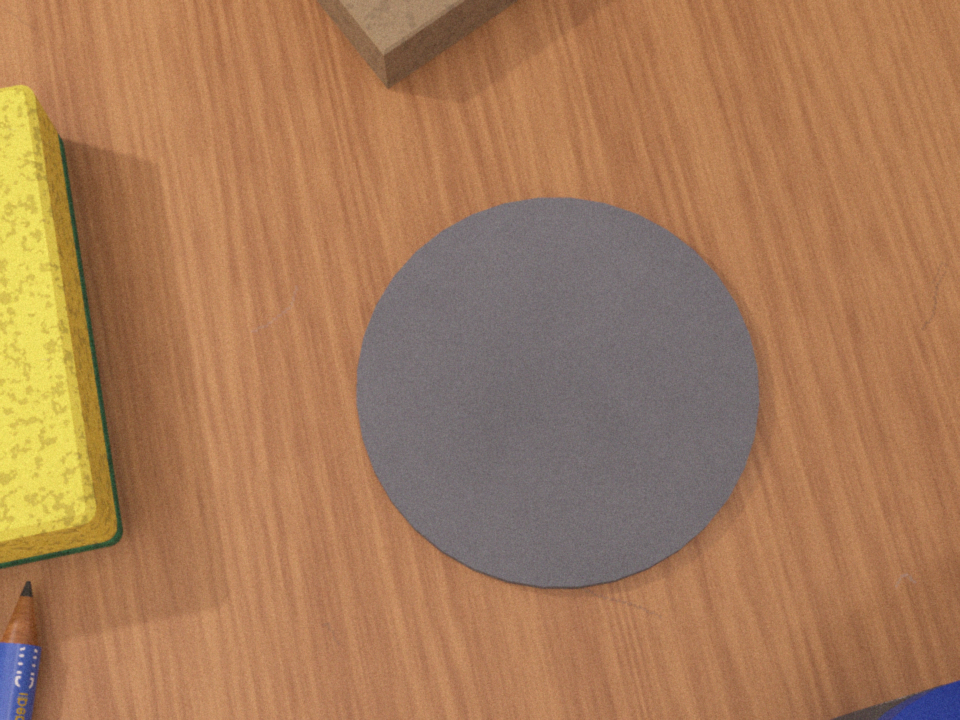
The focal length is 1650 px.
Q: What distance is the coaster @ (557, 393) from the camera at? (in inches) Roughly is fine.
A: 16 in
Q: From where this photo was taken, how far away is the surface at (902, 507)? (in inches) Roughly is fine.
A: 16 in
Q: the camera and the surface at (889, 691) more than 20 in apart? True or false?
A: False
